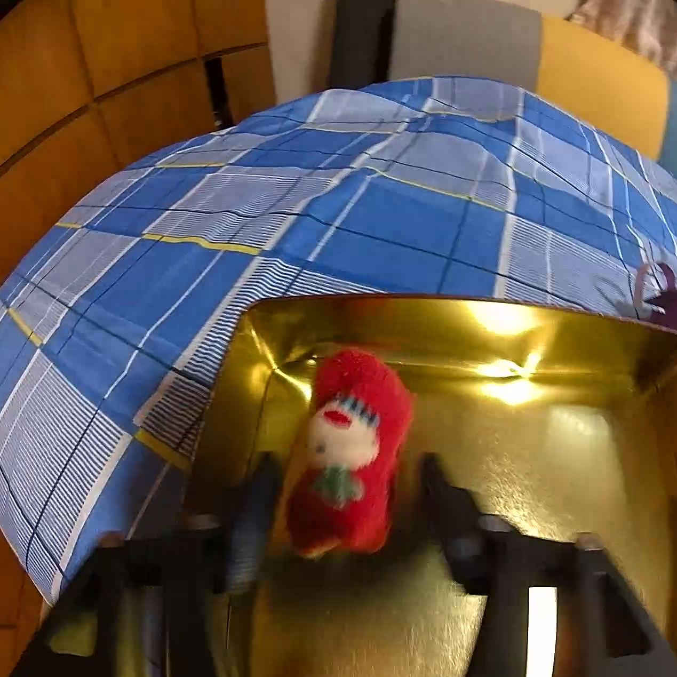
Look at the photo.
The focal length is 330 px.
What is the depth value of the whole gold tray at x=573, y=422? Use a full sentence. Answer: The z-distance from the camera to the whole gold tray at x=573, y=422 is 15.3 cm.
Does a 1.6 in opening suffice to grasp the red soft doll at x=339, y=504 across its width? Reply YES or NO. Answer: YES
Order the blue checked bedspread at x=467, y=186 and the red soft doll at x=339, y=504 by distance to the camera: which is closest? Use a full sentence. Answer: Comparing the blue checked bedspread at x=467, y=186 with the red soft doll at x=339, y=504, the nearer to the camera is the red soft doll.
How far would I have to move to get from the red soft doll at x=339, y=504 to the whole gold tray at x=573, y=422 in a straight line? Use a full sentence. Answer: The red soft doll at x=339, y=504 and the whole gold tray at x=573, y=422 are 14.7 cm apart.
